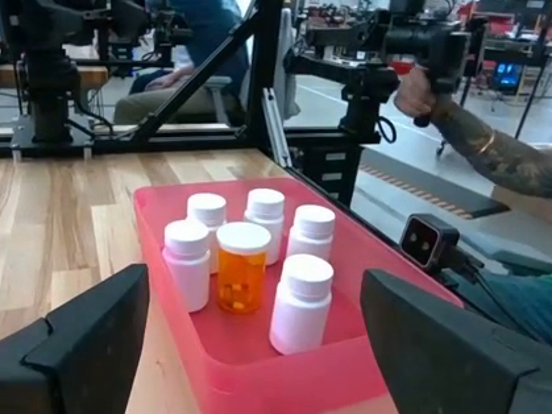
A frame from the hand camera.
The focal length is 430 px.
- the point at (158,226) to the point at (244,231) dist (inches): 4.4
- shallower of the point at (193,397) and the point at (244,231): point at (193,397)
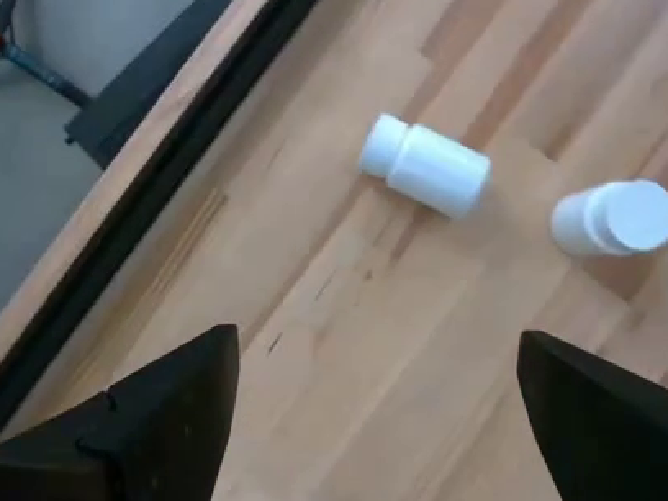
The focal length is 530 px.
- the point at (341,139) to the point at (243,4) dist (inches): 4.2
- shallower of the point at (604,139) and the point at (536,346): point at (536,346)
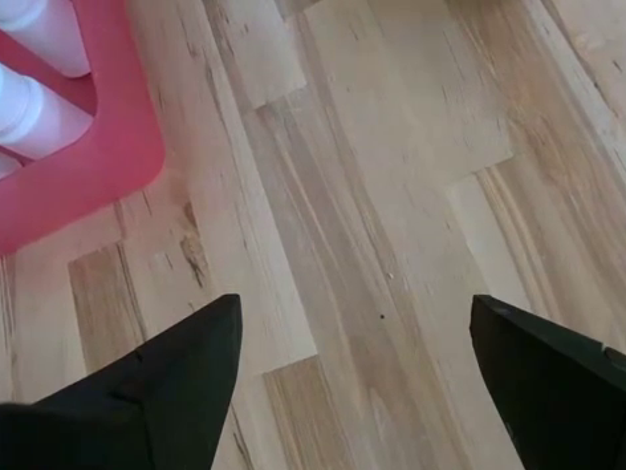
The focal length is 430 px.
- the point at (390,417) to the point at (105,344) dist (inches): 6.4
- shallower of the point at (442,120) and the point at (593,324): point at (593,324)
